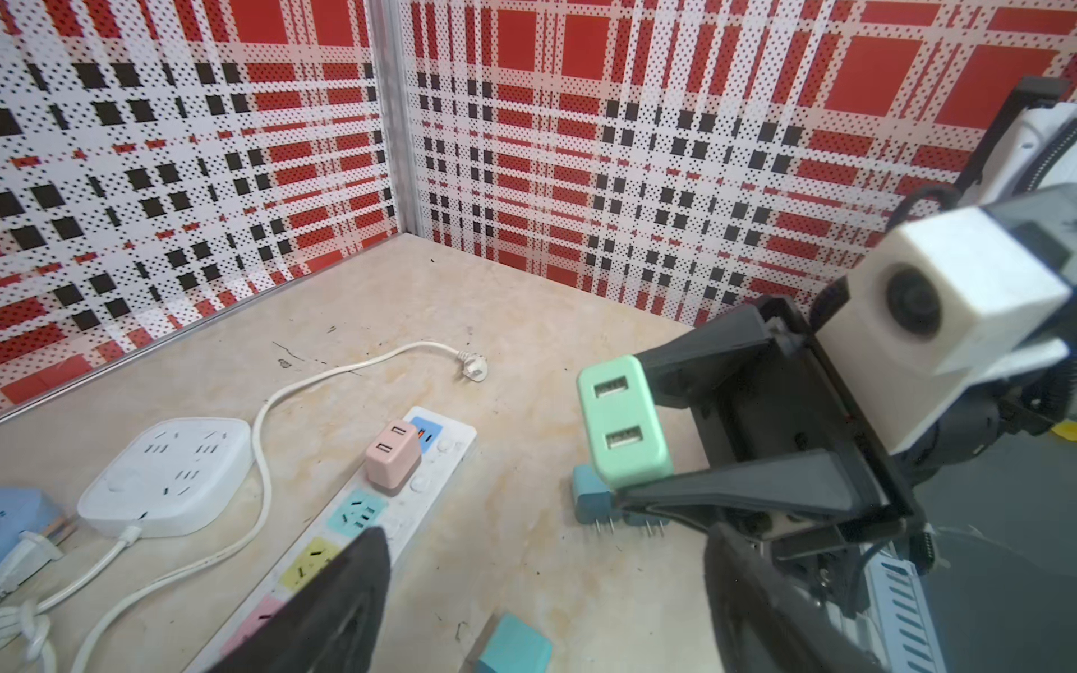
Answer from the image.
Would the mint-green USB plug at column 630, row 454 lead if the mint-green USB plug at column 630, row 454 and the white power strip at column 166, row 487 got reeled in toward the camera together?
1: no
2: yes
Answer:
2
If the white power strip and the pink plug at column 394, row 454 were packed in a box in reverse order from how the photo shows them, which side would the pink plug at column 394, row 454 be on, left or right?
1: right
2: left
Answer:
2
If the pink plug at column 394, row 454 rested centered on top of the white power strip, would it hide the white power strip from a camera looking straight down?
1: yes
2: no
Answer:
2
If the arm was aimed at the pink plug at column 394, row 454 but stopped at the mint-green USB plug at column 630, row 454, on which side of its target did it miss, left or right?
1: left
2: right
Answer:
2
From the camera's viewpoint, should the white power strip be moved right or left to close the sideways gap to the mint-green USB plug at column 630, row 454?
1: left
2: right
Answer:
2
If the mint-green USB plug at column 630, row 454 were set centered on the white power strip, would some of the white power strip still show around it when seen from above?
1: yes
2: no
Answer:
1
